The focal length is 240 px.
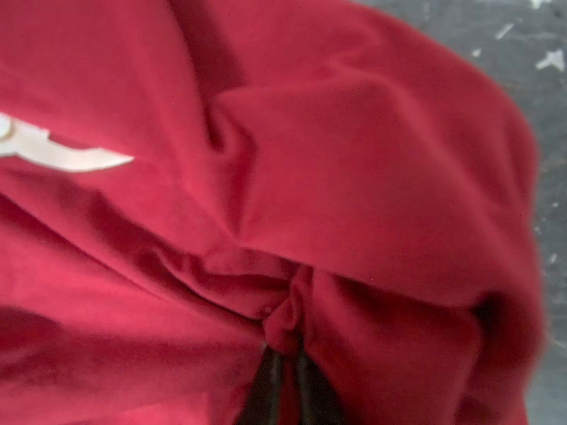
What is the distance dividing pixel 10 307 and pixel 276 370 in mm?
99

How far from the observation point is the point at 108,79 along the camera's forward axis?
0.239ft

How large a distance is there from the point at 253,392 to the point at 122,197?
0.07 metres

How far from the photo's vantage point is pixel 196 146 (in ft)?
0.24

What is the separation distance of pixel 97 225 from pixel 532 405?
0.19 m

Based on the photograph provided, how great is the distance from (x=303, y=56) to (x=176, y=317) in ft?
0.33

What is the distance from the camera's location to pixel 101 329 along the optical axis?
9.1 centimetres

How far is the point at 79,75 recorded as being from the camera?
7.3 centimetres

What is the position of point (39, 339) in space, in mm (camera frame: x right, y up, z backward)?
(-88, -43, -90)

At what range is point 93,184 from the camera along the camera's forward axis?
8.5 cm

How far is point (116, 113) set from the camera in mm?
74

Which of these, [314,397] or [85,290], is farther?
[85,290]

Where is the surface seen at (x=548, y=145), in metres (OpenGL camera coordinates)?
(0.107, 0.026, -0.092)

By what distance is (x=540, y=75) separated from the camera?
0.09m

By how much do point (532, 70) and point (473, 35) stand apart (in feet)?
0.09

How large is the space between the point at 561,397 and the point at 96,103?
207 millimetres

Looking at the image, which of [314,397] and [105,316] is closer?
[314,397]

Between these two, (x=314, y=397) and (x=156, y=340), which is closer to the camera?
(x=314, y=397)

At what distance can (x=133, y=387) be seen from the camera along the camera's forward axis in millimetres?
89

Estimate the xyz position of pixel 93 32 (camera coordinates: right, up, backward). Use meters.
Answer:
(-0.055, 0.049, -0.072)

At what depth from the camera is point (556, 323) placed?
0.10 meters
